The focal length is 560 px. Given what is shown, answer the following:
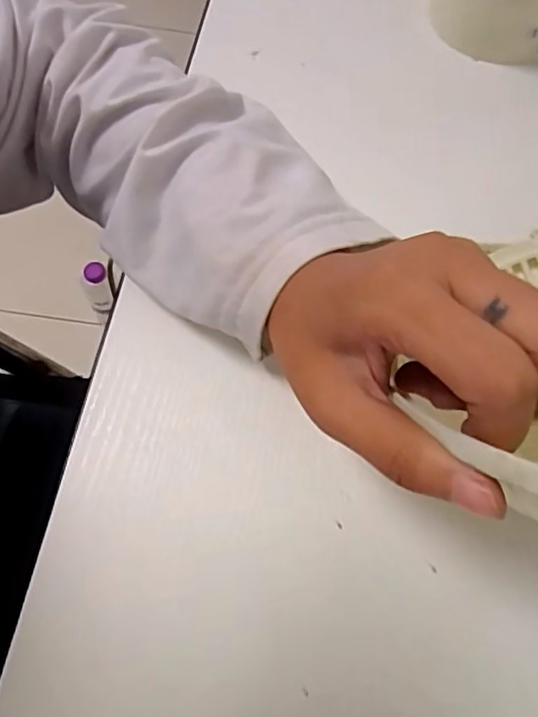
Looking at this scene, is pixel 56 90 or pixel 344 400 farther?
pixel 56 90

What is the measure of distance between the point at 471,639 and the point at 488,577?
0.072ft

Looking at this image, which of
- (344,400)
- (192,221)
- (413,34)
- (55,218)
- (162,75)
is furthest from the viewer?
(55,218)

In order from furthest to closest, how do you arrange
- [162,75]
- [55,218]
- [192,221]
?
1. [55,218]
2. [162,75]
3. [192,221]

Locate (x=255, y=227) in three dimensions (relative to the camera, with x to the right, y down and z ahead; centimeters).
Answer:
(-0.5, -5.7, 21.6)

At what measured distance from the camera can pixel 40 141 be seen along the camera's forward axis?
27.1 cm

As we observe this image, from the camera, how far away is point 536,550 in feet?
0.763

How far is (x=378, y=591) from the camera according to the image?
0.252m

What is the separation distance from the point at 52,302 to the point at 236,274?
74.0 cm

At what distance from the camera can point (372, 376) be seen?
0.571ft

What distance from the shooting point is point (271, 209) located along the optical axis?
0.723 ft

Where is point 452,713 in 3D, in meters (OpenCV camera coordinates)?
(0.067, 0.118, 0.234)

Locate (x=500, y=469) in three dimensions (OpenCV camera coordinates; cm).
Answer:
(5.5, 2.2, 13.8)

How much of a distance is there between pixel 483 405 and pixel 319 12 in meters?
0.324

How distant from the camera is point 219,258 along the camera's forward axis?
21.8 cm

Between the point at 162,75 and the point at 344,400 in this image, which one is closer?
the point at 344,400

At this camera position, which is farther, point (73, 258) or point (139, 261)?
point (73, 258)

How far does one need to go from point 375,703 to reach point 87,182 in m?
0.254

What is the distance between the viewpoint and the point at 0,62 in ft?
0.765

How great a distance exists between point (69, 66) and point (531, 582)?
0.299 m

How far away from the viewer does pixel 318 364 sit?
178 mm

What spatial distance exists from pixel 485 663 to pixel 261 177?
20.4cm

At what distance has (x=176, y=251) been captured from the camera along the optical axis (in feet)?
0.781
